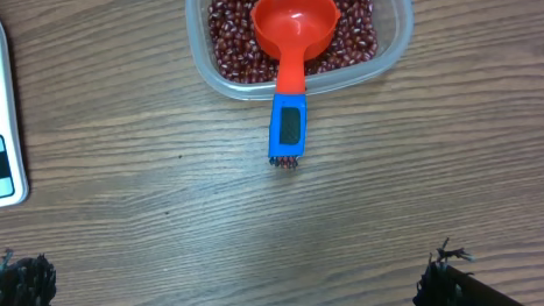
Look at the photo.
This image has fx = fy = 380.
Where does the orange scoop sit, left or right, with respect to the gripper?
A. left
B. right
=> B. right
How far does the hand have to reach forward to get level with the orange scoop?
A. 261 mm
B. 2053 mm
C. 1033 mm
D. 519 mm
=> A. 261 mm
